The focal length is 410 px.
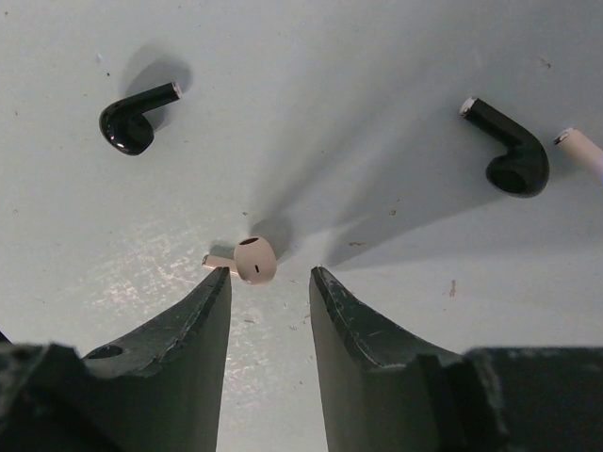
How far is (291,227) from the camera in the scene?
150 millimetres

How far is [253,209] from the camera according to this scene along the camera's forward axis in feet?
0.491

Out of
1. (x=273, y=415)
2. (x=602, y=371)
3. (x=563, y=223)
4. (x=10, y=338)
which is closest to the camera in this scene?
(x=602, y=371)

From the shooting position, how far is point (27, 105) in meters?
0.149

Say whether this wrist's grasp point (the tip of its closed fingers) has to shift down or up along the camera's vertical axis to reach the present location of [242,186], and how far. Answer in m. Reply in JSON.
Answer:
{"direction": "up", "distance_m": 0.032}

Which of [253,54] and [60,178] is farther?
[60,178]

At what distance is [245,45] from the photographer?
0.403 ft

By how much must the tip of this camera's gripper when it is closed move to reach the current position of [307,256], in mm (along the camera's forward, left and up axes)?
(5, -14, 6)

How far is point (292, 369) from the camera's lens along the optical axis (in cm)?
18.5

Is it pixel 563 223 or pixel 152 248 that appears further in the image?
pixel 152 248

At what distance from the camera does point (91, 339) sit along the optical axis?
20.9cm

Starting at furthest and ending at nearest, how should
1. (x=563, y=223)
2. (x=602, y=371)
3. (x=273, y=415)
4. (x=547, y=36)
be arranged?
1. (x=273, y=415)
2. (x=563, y=223)
3. (x=547, y=36)
4. (x=602, y=371)

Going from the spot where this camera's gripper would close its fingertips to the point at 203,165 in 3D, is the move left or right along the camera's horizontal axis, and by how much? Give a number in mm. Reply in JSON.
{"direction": "left", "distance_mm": 24}

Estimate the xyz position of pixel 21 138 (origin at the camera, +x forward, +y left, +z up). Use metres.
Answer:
(0.157, 0.115, 0.036)

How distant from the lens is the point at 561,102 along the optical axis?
0.113 metres

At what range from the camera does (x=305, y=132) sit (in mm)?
132

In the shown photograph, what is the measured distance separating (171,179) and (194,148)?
0.055 feet

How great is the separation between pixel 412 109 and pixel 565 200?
0.053 m

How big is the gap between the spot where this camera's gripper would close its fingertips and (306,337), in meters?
0.041

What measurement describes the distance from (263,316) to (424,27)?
12.2 cm

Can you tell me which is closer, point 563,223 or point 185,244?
point 563,223

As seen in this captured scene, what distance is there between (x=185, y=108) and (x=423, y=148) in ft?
0.260

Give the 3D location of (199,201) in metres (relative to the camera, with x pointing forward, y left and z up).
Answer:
(0.153, 0.039, 0.009)

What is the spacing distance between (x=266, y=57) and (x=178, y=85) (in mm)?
32

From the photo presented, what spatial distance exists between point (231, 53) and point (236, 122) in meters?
0.022

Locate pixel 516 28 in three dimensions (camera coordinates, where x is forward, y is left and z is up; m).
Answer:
(0.108, -0.055, 0.051)

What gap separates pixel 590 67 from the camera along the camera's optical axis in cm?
10.8
